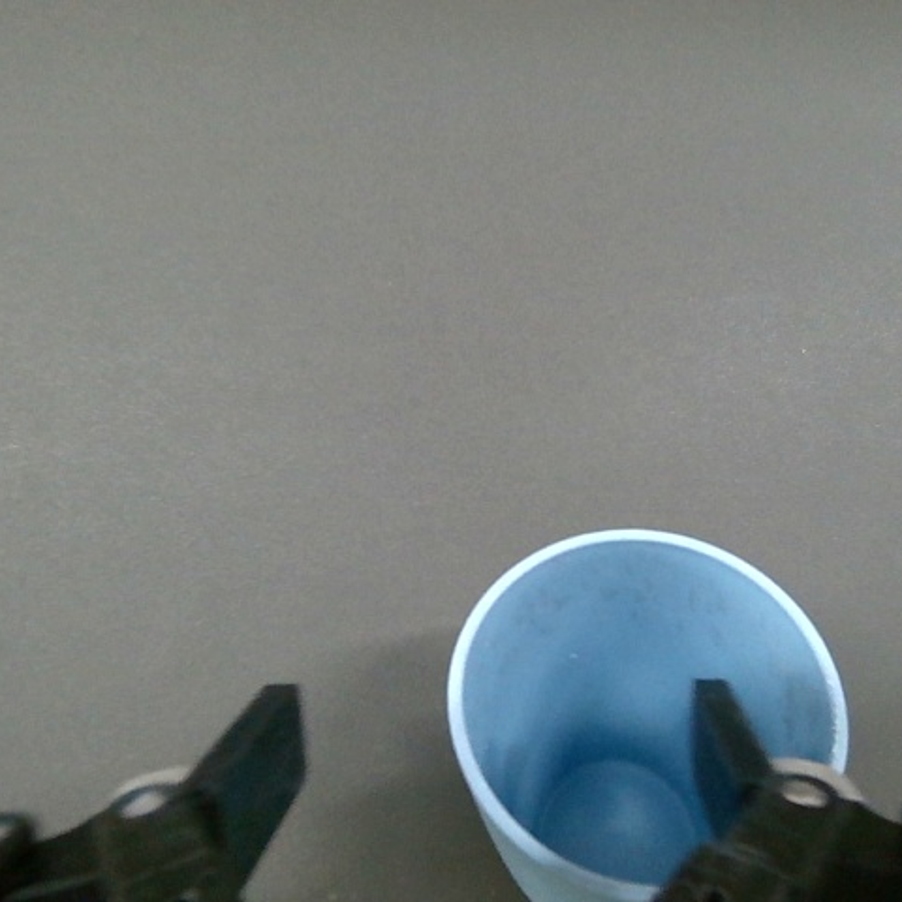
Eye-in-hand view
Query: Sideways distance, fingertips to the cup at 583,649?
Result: 2.0 cm right
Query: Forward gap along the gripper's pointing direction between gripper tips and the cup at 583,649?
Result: 2.0 cm
